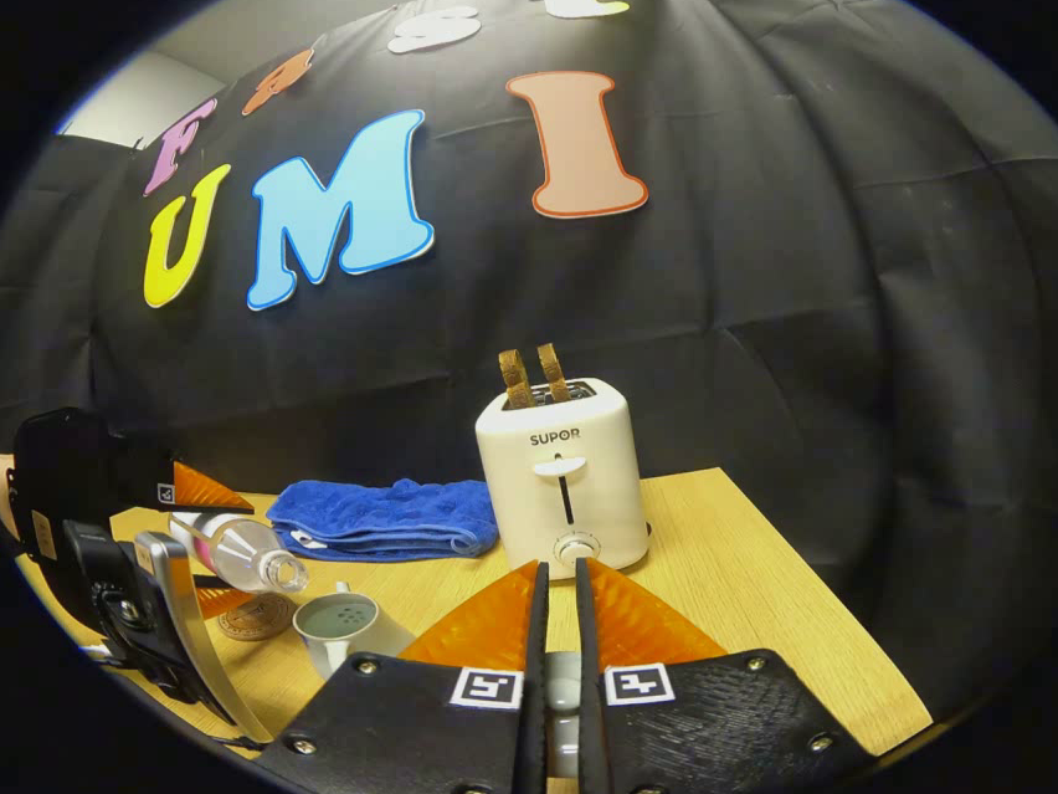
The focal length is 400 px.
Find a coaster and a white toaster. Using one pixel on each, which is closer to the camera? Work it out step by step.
Coaster: pixel (271, 613), depth ≈ 23.2 cm
White toaster: pixel (558, 451), depth ≈ 27.4 cm
Compare the depths: 23.2 < 27.4
Answer: coaster
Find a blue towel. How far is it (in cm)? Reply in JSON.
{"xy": [348, 523], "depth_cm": 39.0}
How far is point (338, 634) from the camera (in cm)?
15.5
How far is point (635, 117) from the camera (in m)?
0.455
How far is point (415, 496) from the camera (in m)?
0.475
